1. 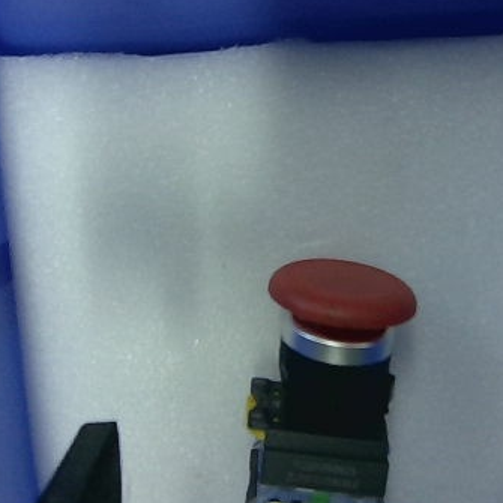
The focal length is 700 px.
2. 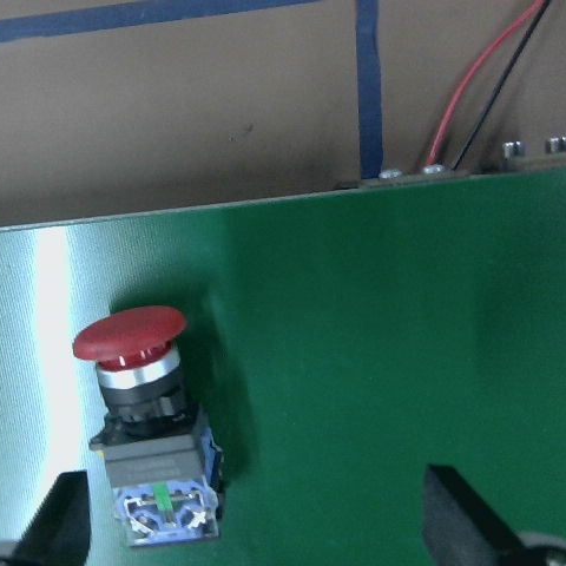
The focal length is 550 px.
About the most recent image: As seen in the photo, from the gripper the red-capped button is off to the left.
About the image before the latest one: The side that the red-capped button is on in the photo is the right.
